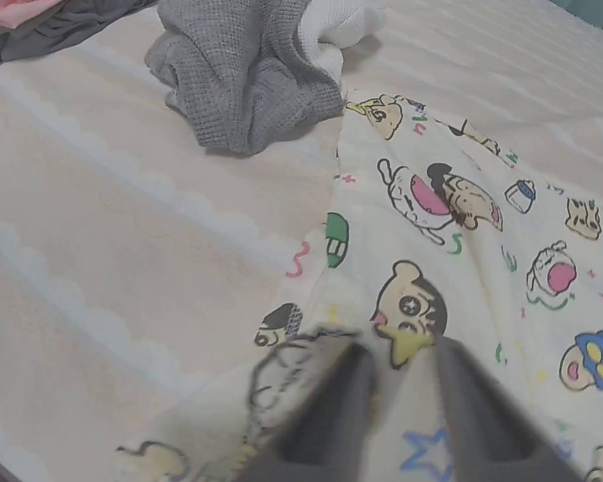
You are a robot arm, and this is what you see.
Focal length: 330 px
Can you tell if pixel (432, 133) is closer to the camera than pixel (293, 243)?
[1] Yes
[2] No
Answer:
[2]
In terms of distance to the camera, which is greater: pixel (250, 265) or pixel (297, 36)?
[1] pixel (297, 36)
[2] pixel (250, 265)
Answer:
[1]
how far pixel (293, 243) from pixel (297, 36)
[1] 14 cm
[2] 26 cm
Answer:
[1]
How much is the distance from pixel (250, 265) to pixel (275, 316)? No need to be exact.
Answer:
3 cm
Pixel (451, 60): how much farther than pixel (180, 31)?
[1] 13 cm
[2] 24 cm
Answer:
[1]
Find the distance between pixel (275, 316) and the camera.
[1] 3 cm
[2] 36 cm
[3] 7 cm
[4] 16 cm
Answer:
[4]
